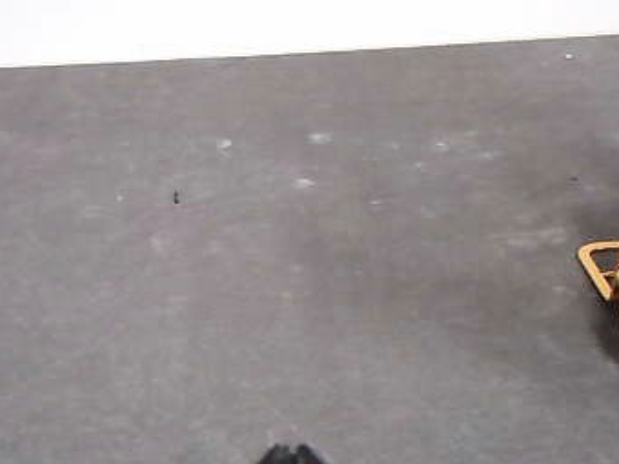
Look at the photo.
Operator: What's the straight distance from pixel column 39, row 197 over to pixel column 233, row 57?
A: 14.2cm
B: 28.8cm
C: 58.5cm
D: 118.8cm
Robot: B
Operator: When you look at this picture and think about how far things are from the camera, which would you say is nearer, pixel column 233, row 57 or pixel column 275, row 401?
A: pixel column 275, row 401
B: pixel column 233, row 57
Robot: A
Operator: What depth would a depth sensor at the camera report for pixel column 388, row 135?
A: 250.5cm
B: 528.9cm
C: 118.7cm
D: 56.2cm
Robot: D
Operator: Is pixel column 39, row 197 at a shallower depth than pixel column 217, row 426?
A: No
B: Yes
Robot: A
Operator: distance camera pixel column 605, row 155
A: 27.6cm
B: 52.5cm
Robot: B
